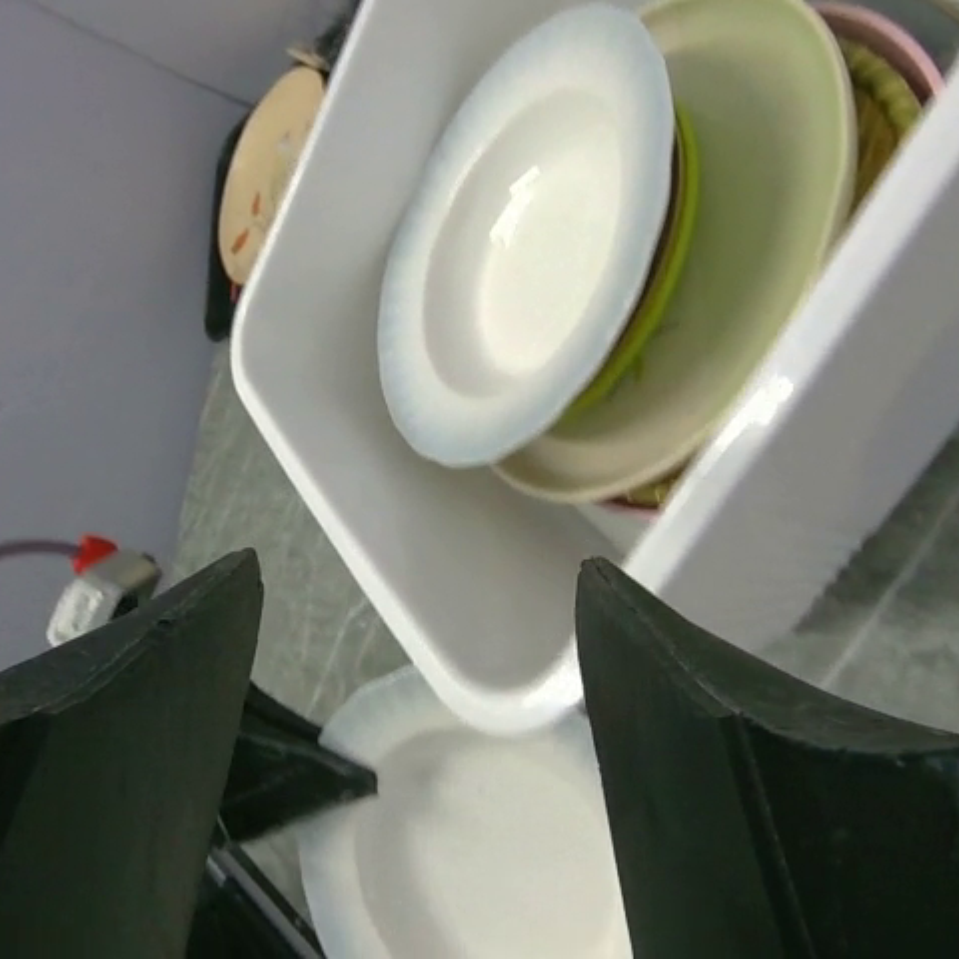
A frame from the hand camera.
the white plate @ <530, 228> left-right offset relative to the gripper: right 1.7 inches
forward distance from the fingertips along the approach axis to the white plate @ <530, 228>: 8.6 inches
